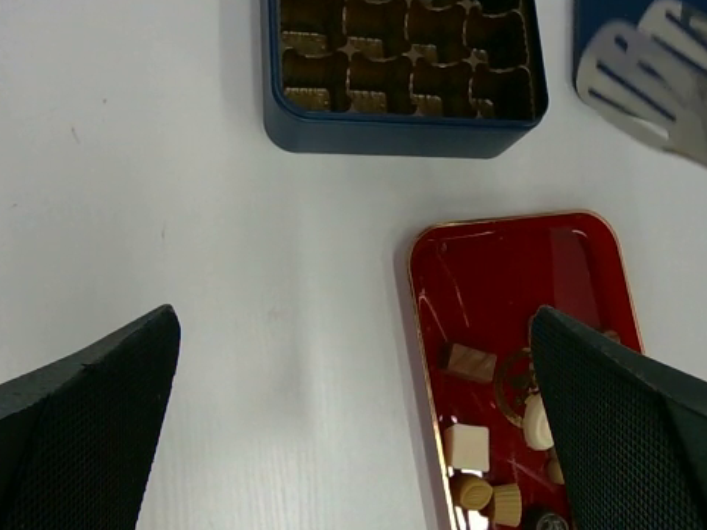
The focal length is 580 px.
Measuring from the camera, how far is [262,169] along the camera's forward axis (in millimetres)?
381

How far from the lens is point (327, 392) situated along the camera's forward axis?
1.192ft

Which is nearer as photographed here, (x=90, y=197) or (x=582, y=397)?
(x=582, y=397)

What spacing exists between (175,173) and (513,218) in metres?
0.23

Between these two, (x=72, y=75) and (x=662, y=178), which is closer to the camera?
(x=72, y=75)

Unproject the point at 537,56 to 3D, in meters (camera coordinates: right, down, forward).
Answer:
(0.125, -0.142, 0.387)

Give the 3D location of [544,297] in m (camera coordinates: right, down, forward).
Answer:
(0.137, 0.023, 0.410)

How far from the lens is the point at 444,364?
37.5 cm

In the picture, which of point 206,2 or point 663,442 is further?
point 206,2

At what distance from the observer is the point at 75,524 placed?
98mm

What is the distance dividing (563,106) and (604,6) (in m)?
0.11

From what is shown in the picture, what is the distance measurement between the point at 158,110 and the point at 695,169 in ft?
1.39

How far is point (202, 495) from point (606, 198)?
35.5cm

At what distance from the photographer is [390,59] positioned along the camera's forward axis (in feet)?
1.21

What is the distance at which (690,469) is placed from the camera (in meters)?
0.08

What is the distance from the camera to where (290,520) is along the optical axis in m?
0.34

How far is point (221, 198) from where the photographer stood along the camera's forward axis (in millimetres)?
371

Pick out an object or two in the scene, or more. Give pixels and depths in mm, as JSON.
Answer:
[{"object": "tray", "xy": [513, 266], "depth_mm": 409}]
